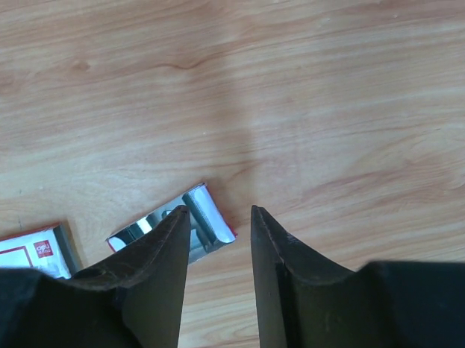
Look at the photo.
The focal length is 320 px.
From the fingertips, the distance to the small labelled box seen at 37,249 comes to 11.5 centimetres.
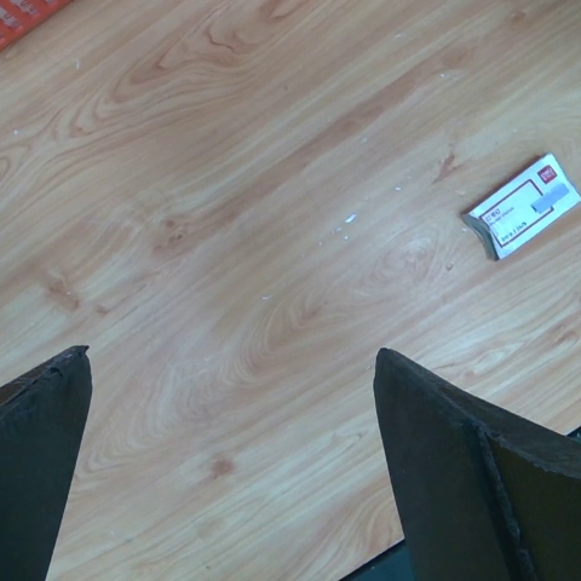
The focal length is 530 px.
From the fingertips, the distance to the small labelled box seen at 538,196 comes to 29.5 centimetres.
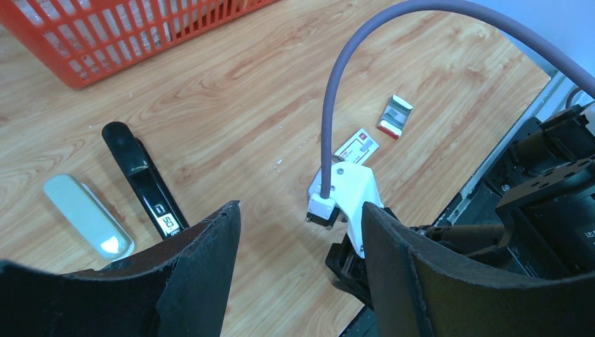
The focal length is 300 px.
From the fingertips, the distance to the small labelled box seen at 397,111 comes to 39.5 centimetres.
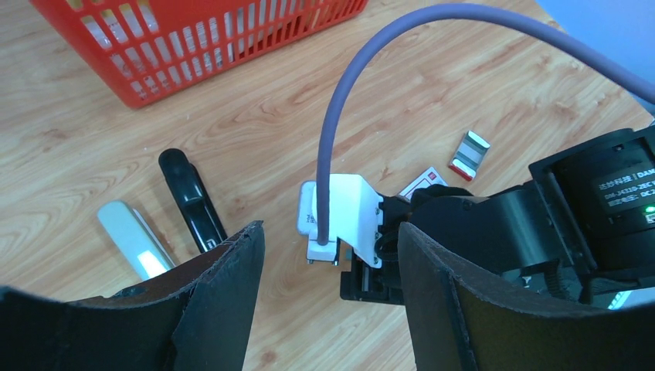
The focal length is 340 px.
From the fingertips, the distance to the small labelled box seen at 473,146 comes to 40.8 centimetres.
